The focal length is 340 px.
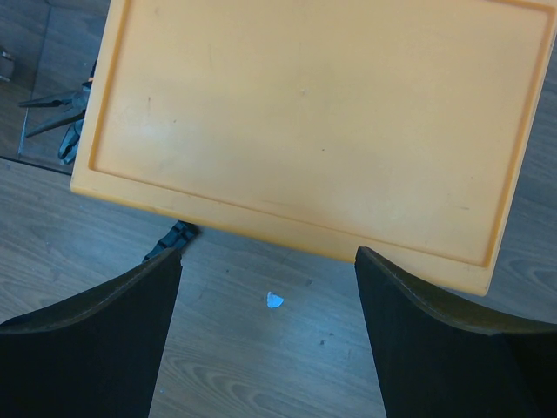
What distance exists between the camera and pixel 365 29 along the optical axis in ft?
0.58

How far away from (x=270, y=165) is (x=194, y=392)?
0.879ft

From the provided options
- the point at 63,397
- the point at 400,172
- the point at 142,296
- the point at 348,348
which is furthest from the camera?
the point at 348,348

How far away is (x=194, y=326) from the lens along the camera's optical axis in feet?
1.10

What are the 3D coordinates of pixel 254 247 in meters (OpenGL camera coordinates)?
(-0.025, -0.036, -0.330)

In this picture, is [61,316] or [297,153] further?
[297,153]

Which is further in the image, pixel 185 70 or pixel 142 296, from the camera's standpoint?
pixel 185 70

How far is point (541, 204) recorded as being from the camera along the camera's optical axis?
311mm

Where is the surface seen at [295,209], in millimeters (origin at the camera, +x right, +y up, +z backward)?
(8, 1, -182)

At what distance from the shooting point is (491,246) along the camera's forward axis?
6.83 inches

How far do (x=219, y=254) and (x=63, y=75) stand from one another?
239 millimetres

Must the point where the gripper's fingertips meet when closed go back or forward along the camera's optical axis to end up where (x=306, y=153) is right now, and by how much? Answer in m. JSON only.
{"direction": "forward", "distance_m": 0.032}

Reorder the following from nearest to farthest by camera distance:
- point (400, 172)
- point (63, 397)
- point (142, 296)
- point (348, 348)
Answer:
point (63, 397) < point (142, 296) < point (400, 172) < point (348, 348)

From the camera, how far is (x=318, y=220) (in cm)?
18.1

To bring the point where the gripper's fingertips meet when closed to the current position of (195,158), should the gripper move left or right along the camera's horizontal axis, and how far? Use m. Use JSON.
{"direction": "left", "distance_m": 0.040}

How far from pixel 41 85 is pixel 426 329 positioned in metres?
0.41

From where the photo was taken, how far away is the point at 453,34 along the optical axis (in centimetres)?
17.4

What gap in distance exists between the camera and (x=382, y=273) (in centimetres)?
11.2

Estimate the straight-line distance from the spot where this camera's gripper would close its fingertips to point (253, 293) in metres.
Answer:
0.19

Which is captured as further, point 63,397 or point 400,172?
point 400,172

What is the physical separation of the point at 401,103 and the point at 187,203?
12.5 cm

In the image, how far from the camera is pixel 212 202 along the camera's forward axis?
0.18m

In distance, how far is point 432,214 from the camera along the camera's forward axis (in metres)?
0.18

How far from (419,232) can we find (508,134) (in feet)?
0.22

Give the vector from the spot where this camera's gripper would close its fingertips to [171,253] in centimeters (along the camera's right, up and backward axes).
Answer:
(-3.9, 0.2, 1.0)

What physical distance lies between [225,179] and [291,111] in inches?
1.99

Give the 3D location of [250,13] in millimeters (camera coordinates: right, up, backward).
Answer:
(-16, 106, -182)
